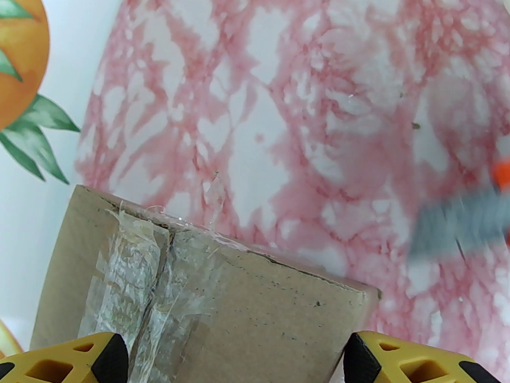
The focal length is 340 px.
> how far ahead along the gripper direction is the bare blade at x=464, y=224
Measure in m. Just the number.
0.100
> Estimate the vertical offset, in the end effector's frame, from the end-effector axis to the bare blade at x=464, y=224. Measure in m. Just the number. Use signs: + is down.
0.036
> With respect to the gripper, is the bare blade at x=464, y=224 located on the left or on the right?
right
